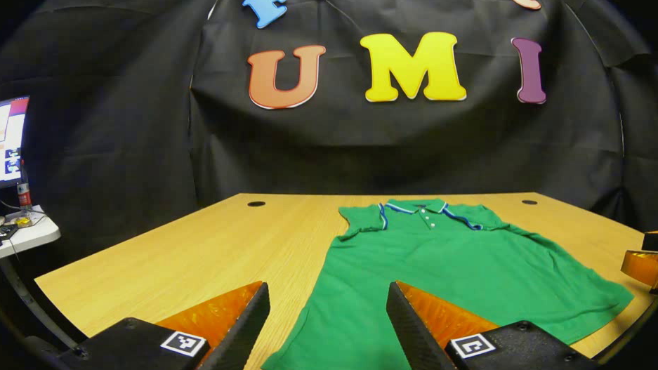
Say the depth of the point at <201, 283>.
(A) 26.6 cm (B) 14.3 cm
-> A
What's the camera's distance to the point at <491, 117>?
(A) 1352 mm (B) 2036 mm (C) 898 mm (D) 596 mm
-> D
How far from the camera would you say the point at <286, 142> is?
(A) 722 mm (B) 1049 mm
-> A
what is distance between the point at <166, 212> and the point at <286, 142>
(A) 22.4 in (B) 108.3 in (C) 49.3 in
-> A
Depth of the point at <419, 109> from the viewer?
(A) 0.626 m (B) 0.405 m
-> A
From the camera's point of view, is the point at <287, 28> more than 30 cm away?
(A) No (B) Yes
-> B
